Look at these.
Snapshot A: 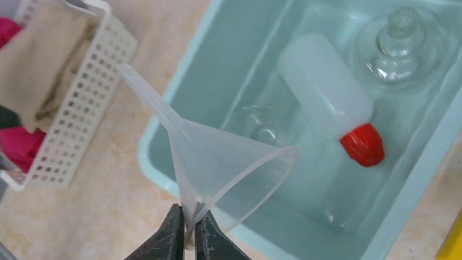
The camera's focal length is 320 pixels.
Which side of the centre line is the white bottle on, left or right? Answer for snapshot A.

Right

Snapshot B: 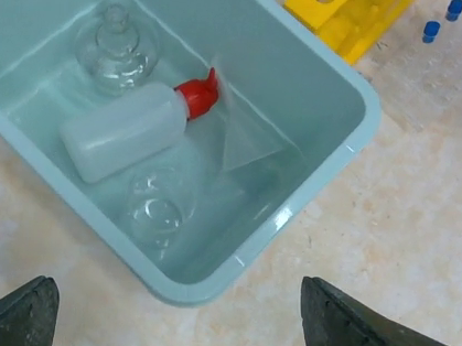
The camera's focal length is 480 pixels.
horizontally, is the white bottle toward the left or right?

Left

